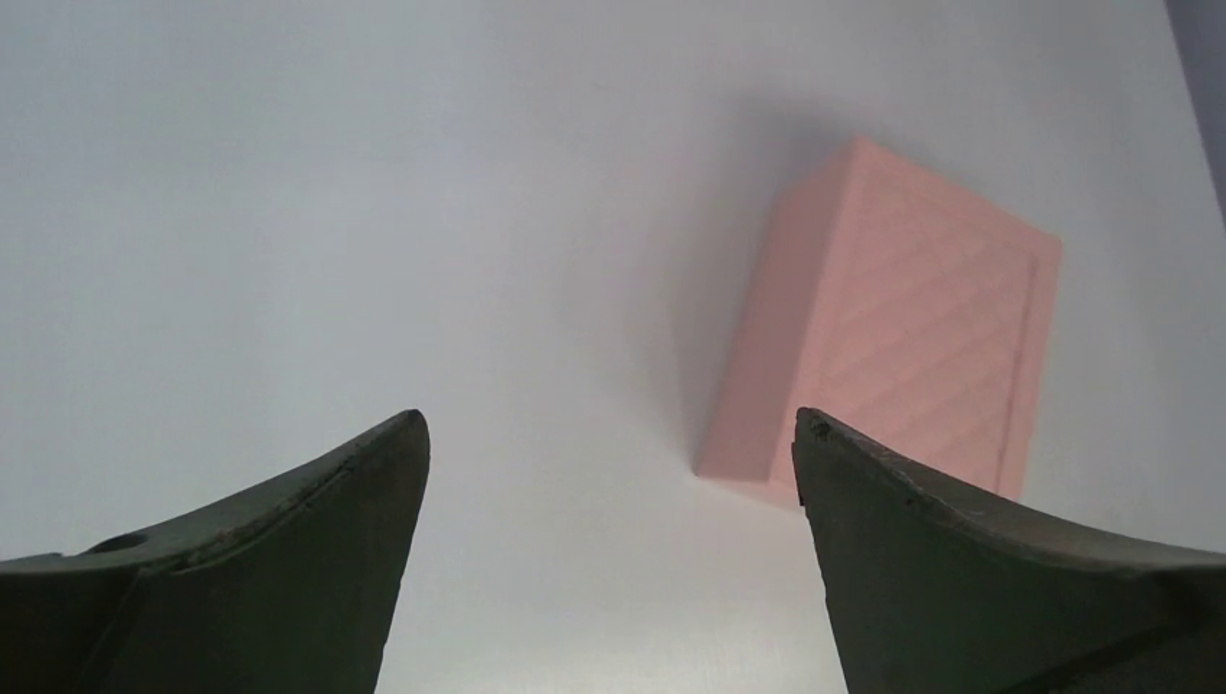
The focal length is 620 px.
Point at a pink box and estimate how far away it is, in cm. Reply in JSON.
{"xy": [895, 324], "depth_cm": 38.0}
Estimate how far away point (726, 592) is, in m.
0.431
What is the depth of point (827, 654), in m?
0.446
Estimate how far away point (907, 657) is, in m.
0.092
